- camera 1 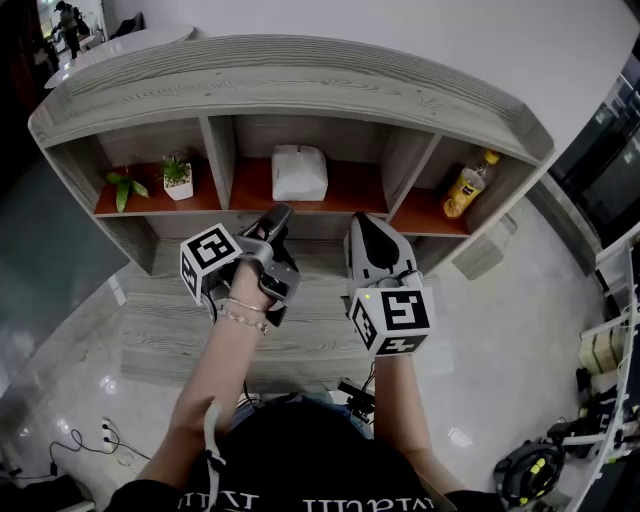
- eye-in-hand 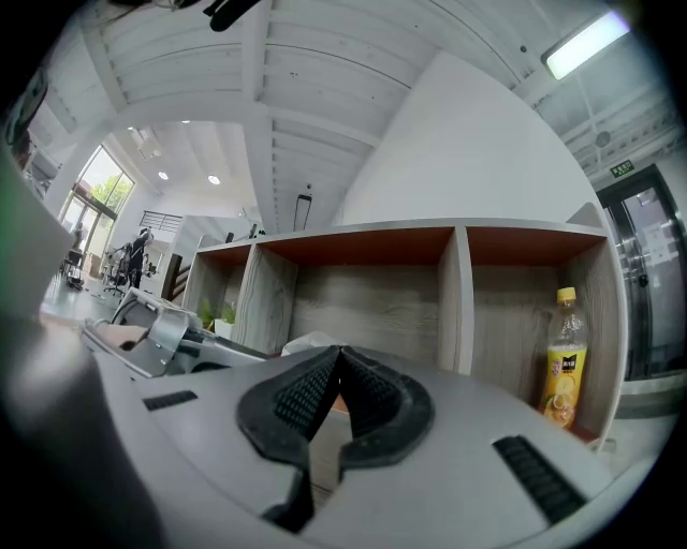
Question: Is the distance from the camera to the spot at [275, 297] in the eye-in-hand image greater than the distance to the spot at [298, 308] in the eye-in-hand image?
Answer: no

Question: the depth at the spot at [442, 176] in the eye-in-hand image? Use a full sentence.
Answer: The photo places the spot at [442, 176] in the eye-in-hand image at a depth of 568 mm.

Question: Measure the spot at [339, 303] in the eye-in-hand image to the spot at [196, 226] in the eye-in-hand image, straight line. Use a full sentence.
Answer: Measured in 3D, the distance from the spot at [339, 303] in the eye-in-hand image to the spot at [196, 226] in the eye-in-hand image is 3999 mm.

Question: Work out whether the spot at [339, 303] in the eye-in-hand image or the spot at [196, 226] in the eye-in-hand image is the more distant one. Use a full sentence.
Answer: Comparing the spot at [196, 226] in the eye-in-hand image and the spot at [339, 303] in the eye-in-hand image, the more distant object is the spot at [196, 226] in the eye-in-hand image.

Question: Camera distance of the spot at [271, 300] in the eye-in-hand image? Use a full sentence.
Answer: Relative to the camera, the spot at [271, 300] in the eye-in-hand image sits at a depth of 298 mm.

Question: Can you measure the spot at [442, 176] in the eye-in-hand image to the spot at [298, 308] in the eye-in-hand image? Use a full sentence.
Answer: Measured in 3D, the distance from the spot at [442, 176] in the eye-in-hand image to the spot at [298, 308] in the eye-in-hand image is 746 mm.

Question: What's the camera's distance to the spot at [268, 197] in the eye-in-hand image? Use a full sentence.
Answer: By my estimate, the spot at [268, 197] in the eye-in-hand image is 2442 mm from the camera.

